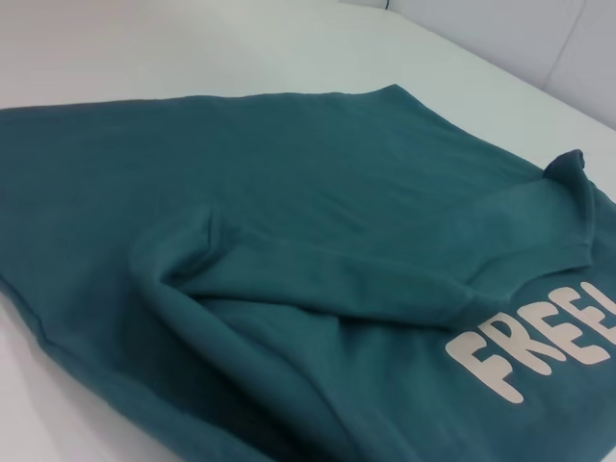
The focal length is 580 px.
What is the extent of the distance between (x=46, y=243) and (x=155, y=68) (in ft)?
1.012

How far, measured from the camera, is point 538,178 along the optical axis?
574 millimetres

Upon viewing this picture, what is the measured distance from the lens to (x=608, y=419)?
1.040 feet

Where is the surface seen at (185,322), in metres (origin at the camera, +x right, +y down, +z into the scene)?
(-0.056, 0.042, 0.282)

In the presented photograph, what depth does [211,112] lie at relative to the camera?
51.7cm

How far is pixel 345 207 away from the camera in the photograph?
434 millimetres

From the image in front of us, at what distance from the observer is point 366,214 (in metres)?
0.434

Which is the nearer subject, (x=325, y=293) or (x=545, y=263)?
(x=325, y=293)

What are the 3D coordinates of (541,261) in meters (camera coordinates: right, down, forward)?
(0.179, 0.020, 0.442)

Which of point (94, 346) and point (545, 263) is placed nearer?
point (94, 346)

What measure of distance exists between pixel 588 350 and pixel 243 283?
0.216 metres

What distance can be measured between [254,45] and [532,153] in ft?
1.165

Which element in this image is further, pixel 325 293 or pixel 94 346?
pixel 325 293

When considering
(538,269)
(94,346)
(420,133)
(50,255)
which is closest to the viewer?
(94,346)

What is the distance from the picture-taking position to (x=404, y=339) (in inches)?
12.84

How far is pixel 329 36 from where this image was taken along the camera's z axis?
87.5cm

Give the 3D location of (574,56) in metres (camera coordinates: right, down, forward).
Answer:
(0.423, -0.278, 0.921)

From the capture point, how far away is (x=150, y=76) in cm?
55.2

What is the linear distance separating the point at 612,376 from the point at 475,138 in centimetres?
33.8

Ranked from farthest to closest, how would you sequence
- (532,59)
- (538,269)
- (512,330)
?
(532,59)
(538,269)
(512,330)

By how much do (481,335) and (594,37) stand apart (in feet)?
2.401

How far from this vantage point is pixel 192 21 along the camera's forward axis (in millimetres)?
742

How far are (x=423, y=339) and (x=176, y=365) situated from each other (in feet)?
0.464
